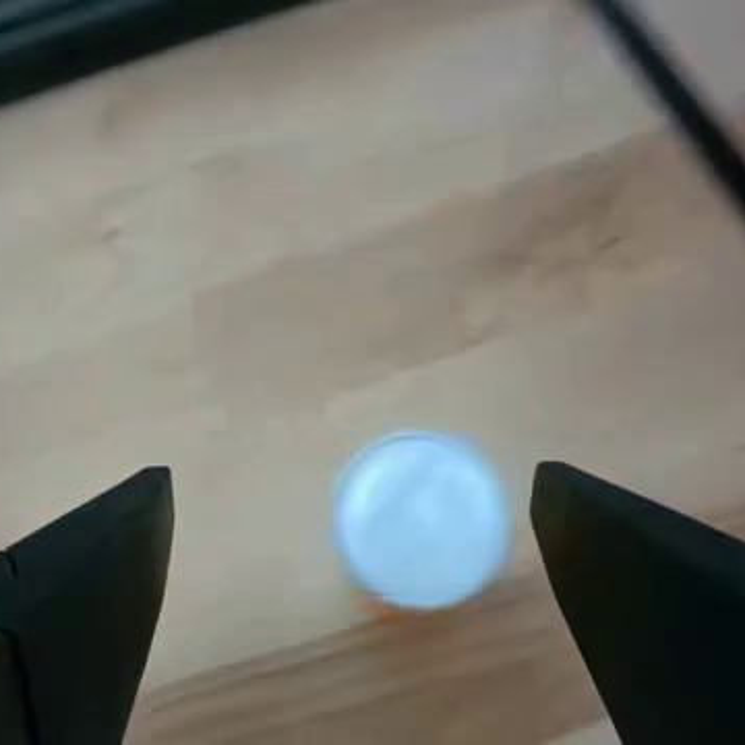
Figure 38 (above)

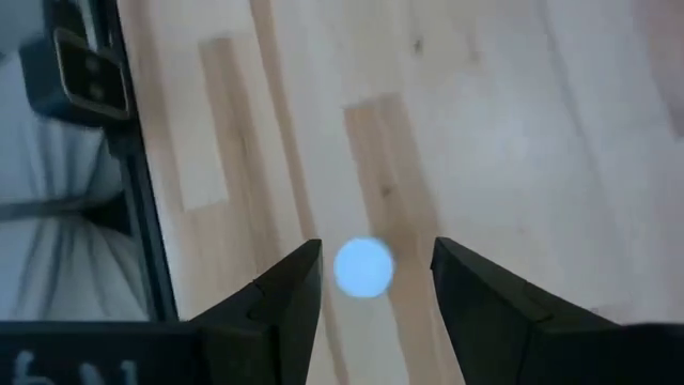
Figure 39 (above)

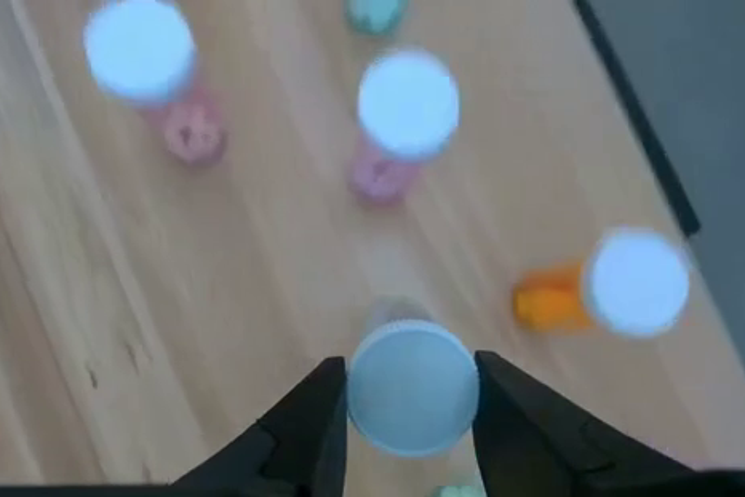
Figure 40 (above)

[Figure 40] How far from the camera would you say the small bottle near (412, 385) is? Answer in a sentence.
The depth at the small bottle near (412, 385) is 9.5 centimeters.
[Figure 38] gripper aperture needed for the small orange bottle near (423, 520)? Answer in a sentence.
From the image, the width of the small orange bottle near (423, 520) is estimated at 2.6 centimeters.
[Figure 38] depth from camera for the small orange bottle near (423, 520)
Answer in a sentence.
The distance from the camera to the small orange bottle near (423, 520) comes out to 9.9 centimeters.
